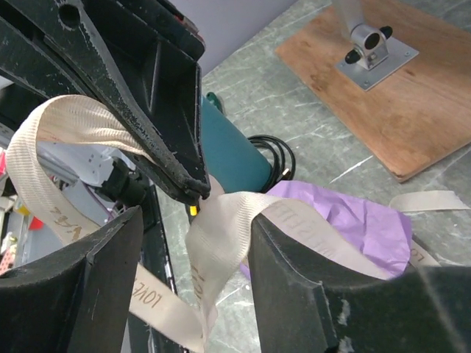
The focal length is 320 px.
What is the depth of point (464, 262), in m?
0.369
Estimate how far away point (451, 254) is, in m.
0.379
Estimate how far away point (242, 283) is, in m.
0.519
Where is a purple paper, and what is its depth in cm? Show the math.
Location: (371, 224)
Opposite edges: (301, 181), (410, 252)
Size in the image = √((410 - 301)² + (252 - 181)²) = 130 px
Physical size ≈ 16.3 cm
Depth = focal length × physical size / size in the image = 320 × 16.3 / 130 = 40.1 cm
